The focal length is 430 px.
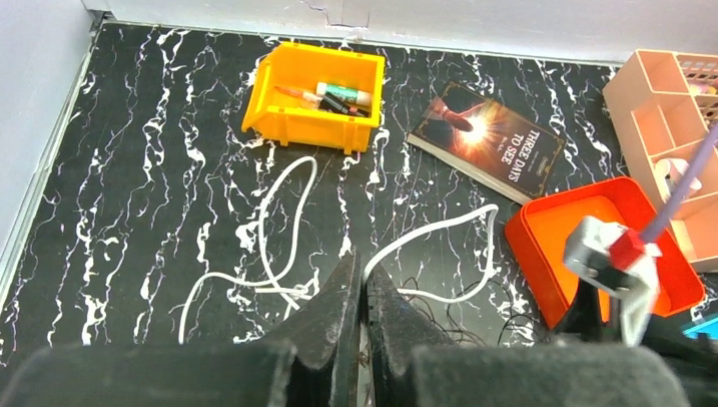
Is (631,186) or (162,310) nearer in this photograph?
(162,310)

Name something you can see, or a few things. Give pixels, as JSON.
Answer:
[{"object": "whitish cord", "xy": [424, 232]}]

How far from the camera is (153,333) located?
0.487 meters

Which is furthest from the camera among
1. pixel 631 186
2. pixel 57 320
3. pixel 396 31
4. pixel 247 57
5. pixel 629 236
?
pixel 396 31

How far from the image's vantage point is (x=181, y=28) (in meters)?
0.694

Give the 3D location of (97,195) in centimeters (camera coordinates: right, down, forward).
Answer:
(-33.1, -0.9, 55.4)

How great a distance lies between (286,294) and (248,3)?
461 millimetres

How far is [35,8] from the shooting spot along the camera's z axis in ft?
1.911

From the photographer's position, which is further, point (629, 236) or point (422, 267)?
point (422, 267)

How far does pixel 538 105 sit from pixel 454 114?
0.500 ft

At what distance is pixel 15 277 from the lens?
50.1 centimetres

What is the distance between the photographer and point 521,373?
1.24 inches

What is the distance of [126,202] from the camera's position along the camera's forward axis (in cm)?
55.4

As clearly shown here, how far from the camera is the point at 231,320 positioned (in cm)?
50.1

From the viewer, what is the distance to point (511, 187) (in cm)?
60.0

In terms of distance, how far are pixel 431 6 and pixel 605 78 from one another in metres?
0.330

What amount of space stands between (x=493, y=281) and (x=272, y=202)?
304mm

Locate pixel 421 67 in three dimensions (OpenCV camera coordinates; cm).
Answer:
(10.1, -22.0, 70.6)
